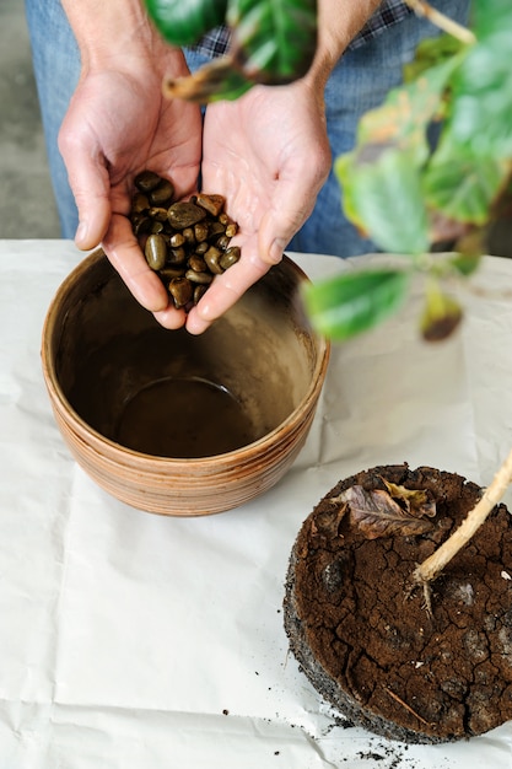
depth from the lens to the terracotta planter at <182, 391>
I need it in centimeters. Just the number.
103.2
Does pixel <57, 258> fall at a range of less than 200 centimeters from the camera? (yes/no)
Yes
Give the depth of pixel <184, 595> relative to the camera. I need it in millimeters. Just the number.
953
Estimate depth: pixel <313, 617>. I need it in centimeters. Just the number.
85.8
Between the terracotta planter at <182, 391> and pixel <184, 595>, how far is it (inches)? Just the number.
6.6
